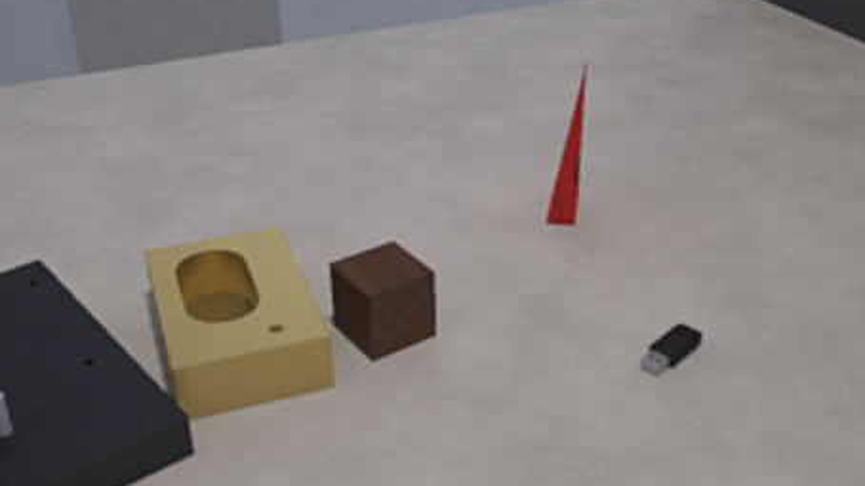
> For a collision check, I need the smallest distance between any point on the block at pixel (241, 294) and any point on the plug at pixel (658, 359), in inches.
7 inches
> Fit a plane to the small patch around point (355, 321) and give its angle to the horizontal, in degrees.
90°
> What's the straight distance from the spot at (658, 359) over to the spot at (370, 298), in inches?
7 inches
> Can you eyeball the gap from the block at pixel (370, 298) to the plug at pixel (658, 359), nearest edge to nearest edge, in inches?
5 inches
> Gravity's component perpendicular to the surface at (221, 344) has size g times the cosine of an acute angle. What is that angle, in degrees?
0°
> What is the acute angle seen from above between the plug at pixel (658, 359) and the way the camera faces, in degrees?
44°
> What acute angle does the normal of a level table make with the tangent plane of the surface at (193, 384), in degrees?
0°
